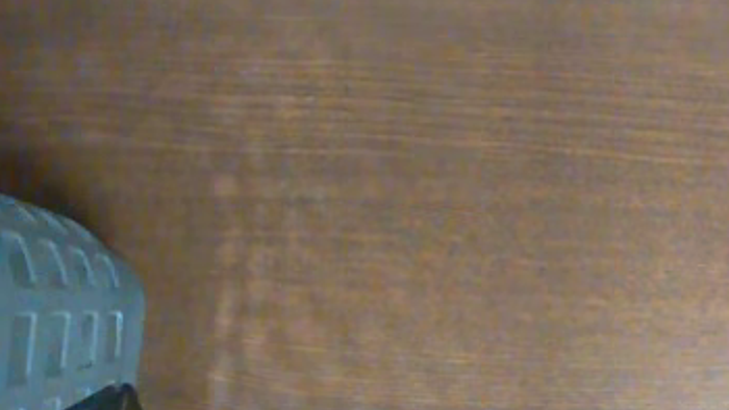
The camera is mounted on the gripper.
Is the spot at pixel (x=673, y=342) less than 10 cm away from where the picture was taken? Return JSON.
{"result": false}

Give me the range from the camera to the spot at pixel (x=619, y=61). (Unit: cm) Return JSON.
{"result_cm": 35.3}

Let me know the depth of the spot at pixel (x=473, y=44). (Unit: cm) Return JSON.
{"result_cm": 37.1}

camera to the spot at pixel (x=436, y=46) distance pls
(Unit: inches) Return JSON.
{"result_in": 14.8}

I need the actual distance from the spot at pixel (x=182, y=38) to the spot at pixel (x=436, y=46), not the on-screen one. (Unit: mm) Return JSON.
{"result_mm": 145}

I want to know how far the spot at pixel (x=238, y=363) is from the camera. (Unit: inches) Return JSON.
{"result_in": 14.7}

